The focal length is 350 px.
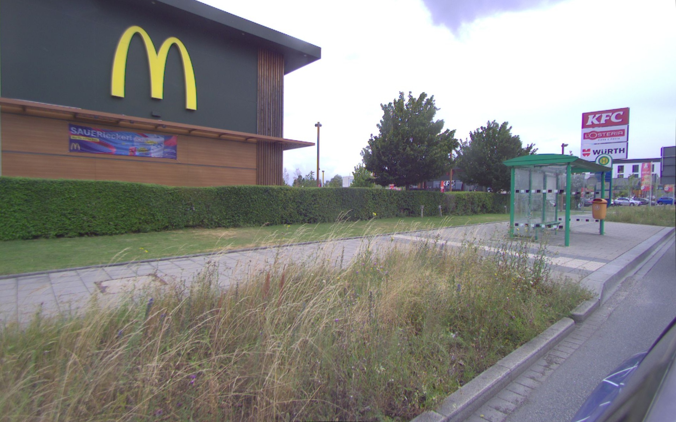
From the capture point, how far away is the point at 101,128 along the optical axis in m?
14.1

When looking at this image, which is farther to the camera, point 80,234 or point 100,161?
point 100,161

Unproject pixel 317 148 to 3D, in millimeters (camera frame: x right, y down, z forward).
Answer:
(-1032, -3630, 22662)

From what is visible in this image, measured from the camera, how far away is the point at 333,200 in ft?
46.8

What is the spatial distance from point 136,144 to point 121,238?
7766 millimetres

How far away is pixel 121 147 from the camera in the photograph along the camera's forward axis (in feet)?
48.0

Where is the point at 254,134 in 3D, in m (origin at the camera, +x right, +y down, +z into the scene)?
(-3.96, -3.47, 17.50)

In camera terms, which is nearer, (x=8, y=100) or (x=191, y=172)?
(x=8, y=100)

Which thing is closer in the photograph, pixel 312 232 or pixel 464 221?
pixel 312 232

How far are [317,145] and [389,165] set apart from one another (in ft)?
21.2

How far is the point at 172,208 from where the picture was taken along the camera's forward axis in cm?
1033

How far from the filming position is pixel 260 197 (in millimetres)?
12115

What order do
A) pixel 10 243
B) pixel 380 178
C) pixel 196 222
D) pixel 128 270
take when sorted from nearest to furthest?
pixel 128 270 < pixel 10 243 < pixel 196 222 < pixel 380 178

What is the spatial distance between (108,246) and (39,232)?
2323mm

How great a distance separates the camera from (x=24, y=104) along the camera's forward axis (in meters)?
11.9

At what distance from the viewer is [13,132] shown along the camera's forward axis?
40.8ft

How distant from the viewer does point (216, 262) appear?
21.4 ft

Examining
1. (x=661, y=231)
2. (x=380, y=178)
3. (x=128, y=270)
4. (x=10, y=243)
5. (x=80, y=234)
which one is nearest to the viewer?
(x=128, y=270)

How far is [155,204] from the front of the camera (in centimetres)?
996

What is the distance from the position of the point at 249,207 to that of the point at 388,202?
288 inches

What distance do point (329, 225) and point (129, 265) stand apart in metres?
7.32

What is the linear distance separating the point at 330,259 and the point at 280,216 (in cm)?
623

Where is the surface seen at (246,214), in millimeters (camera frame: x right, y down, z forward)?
(-2940, 238, 11865)
